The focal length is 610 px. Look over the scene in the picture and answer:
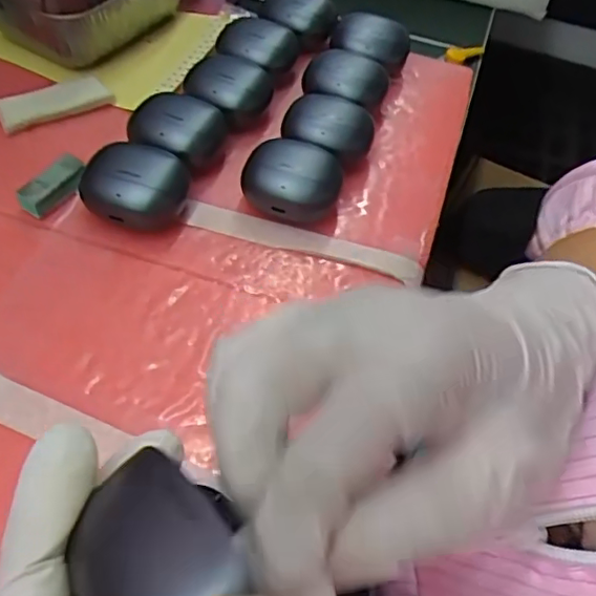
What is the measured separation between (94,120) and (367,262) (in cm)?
19.7

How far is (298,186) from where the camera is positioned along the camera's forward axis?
1.105 feet

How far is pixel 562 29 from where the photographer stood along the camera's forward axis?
114.4 centimetres

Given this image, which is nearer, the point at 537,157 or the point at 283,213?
the point at 283,213

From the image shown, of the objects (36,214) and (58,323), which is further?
(36,214)

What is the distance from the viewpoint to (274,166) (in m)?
0.340

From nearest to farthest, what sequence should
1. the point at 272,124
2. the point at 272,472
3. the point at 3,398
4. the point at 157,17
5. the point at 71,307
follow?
the point at 272,472
the point at 3,398
the point at 71,307
the point at 272,124
the point at 157,17

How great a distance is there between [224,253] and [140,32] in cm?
20.5

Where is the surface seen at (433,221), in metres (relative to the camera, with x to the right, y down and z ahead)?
(0.084, -0.047, 0.374)

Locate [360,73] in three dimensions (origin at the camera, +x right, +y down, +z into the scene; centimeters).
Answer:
(4.2, -15.2, 41.0)

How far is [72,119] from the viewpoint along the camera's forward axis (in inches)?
15.06

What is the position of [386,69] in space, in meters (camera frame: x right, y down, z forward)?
(0.064, -0.164, 0.434)

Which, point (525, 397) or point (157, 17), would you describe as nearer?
point (525, 397)

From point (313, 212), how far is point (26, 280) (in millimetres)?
158

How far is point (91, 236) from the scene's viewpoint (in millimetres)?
333

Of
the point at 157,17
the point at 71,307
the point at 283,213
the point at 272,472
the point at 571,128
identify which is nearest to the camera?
the point at 272,472

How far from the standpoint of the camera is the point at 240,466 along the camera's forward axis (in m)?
0.147

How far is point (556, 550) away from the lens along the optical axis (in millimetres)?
177

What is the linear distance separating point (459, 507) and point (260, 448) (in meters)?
0.050

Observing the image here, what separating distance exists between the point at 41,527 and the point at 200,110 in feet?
0.923

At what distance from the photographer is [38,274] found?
1.047 feet

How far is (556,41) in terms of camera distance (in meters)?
1.167

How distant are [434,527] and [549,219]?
21.6 centimetres
